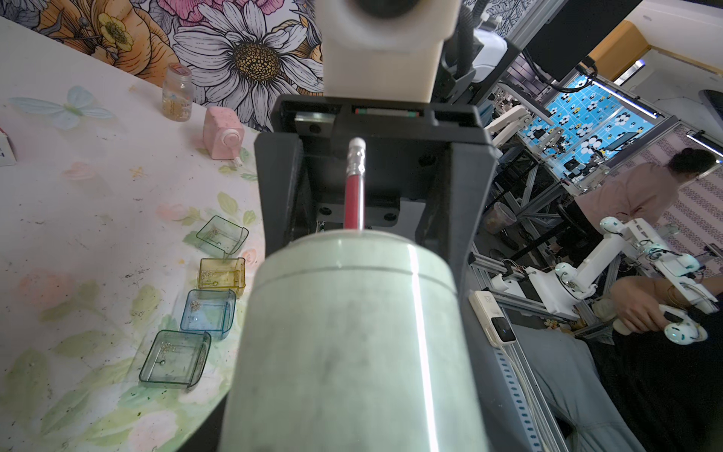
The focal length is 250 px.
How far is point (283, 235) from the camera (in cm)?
10.1
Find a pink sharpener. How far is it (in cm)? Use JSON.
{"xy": [222, 124], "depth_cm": 47.9}
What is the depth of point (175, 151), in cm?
48.9
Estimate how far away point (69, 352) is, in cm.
26.6
